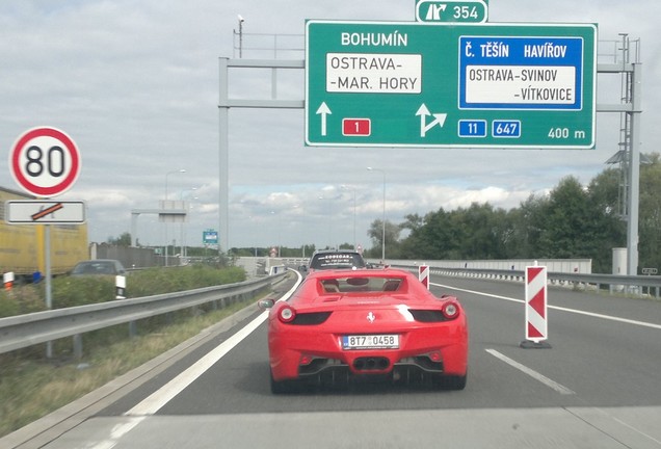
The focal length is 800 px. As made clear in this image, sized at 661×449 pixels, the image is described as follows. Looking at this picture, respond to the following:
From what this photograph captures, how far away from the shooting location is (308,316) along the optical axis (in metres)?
7.62

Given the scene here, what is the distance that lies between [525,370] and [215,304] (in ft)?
36.1

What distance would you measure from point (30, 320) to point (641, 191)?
259 feet

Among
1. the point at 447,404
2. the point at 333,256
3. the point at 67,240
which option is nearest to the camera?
the point at 447,404

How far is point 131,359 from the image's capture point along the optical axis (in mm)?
10508

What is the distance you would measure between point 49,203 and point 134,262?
5265 centimetres

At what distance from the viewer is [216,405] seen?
745cm

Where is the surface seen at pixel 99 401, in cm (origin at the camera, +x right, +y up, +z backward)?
(-223, -171, -773)

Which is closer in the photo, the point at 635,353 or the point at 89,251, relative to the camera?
the point at 635,353

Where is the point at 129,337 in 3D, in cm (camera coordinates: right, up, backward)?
(-319, -179, -1276)

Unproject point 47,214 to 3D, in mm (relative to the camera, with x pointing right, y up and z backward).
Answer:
(-3449, 120, -9781)

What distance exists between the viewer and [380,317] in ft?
24.5

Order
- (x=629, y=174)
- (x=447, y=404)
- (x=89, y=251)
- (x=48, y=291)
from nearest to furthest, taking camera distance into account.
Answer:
(x=447, y=404)
(x=48, y=291)
(x=629, y=174)
(x=89, y=251)

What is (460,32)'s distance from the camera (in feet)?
72.3

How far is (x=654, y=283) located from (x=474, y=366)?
16.0m

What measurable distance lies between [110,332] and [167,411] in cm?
575

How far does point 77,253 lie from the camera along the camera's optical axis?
38.4 m

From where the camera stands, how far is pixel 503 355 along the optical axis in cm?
1073

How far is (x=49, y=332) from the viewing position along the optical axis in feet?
29.2

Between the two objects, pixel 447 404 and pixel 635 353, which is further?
pixel 635 353

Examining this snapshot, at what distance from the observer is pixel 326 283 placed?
9.27 meters

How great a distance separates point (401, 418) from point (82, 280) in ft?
23.7

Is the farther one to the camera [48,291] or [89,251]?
[89,251]
